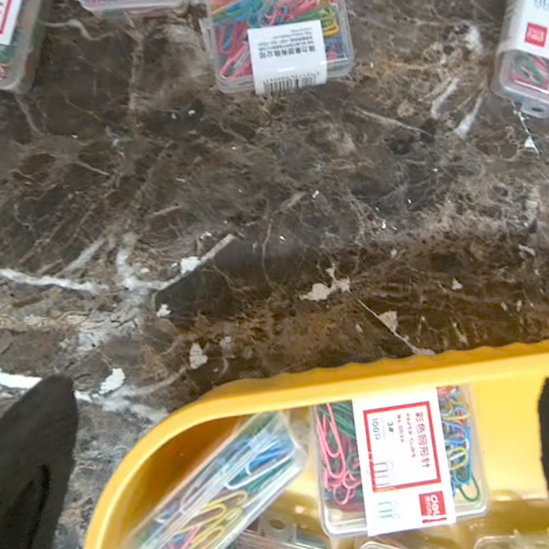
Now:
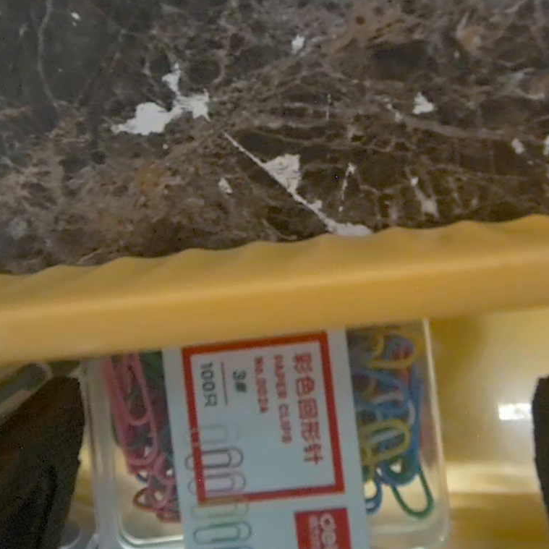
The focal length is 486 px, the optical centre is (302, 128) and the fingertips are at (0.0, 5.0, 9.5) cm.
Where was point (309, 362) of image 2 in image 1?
[422, 416]
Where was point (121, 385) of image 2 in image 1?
[326, 437]
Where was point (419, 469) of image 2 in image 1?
[472, 475]
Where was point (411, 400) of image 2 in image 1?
[467, 437]
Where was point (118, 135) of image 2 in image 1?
[303, 300]
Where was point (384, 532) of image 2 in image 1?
[458, 507]
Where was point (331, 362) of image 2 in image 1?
[432, 416]
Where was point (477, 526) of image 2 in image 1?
[502, 519]
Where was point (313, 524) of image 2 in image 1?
[427, 500]
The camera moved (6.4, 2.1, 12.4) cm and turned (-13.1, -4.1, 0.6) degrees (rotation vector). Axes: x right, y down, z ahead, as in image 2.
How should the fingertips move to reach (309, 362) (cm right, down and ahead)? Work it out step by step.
Match in image 1: (422, 416)
Lens distortion: small
Without the rotation = (422, 416) rotated by (13.1, 4.1, -0.6) degrees = (448, 284)
Parallax in x = 448 − 309 = 139 px
Pixels from centre = 448 − 302 = 146 px
Depth = (focal length × move right − pixels from centre × move ahead) / parallax = (486 × 6.4 − 146 × 12.4) / 139 = (3110.4 − 1810.4) / 139 = 1300 / 139 = 9.4 cm
Right of the camera ≈ 0.1 cm
Down from the camera ≈ 4.2 cm
Offset = (right, down, depth) − fingertips = (0.1, 4.2, 9.4) − (0.0, 5.0, 9.5) = (0.1, -0.8, -0.1) cm
If I closed now, would that point be between the fingertips? yes
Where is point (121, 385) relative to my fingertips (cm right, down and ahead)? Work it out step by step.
Match in image 1: (326, 437)
Lens distortion: small
Without the rotation = (326, 437) rotated by (13.1, 4.1, -0.6) degrees = (359, 300)
Parallax in x = 359 − 121 = 238 px
Pixels from centre = 359 − 302 = 57 px
Depth = (focal length × move right − pixels from centre × move ahead) / parallax = (486 × 6.4 − 57 × 12.4) / 238 = (3110.4 − 706.8) / 238 = 2403.6 / 238 = 10.1 cm
Right of the camera ≈ -3.8 cm
Down from the camera ≈ 5.0 cm
Offset = (right, down, depth) − fingertips = (-3.8, 5.0, 10.1) − (0.0, 5.0, 9.5) = (-3.8, 0.0, 0.6) cm
If I closed now, would that point be between the fingertips? maybe
